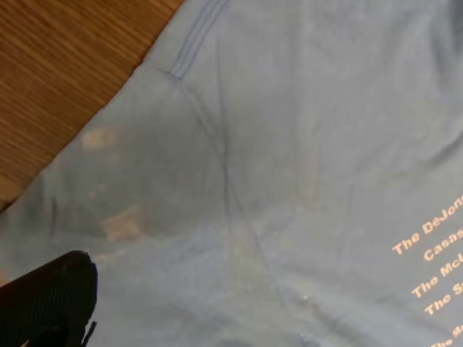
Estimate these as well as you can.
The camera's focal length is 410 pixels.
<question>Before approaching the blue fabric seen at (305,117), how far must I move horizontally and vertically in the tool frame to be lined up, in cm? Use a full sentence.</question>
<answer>The sideways and vertical offset from the gripper's axis to the blue fabric seen at (305,117) is 0.8 cm right and 3.7 cm down.</answer>
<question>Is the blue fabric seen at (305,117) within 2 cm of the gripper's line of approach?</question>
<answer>no</answer>
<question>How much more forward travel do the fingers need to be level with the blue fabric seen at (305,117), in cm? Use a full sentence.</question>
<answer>Moving straight along its axis, the tool tip reaches the level of the blue fabric seen at (305,117) after 16.9 cm.</answer>
